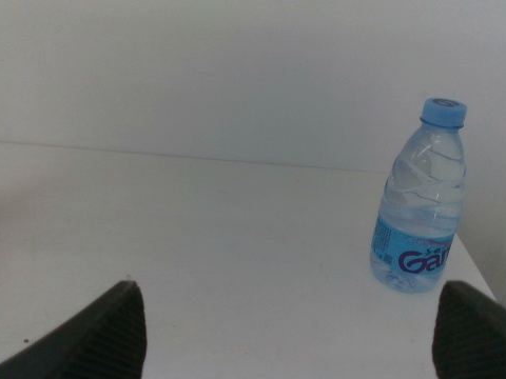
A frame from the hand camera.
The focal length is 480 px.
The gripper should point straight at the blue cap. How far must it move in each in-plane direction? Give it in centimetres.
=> 12.2 cm to the right and 0.8 cm up
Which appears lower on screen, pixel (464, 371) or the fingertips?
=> pixel (464, 371)
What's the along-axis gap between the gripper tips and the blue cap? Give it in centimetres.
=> around 24.2 cm
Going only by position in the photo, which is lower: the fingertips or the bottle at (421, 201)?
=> the fingertips
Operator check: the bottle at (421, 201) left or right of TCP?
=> right
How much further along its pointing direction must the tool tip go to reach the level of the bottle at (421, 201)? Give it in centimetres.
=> around 24.8 cm
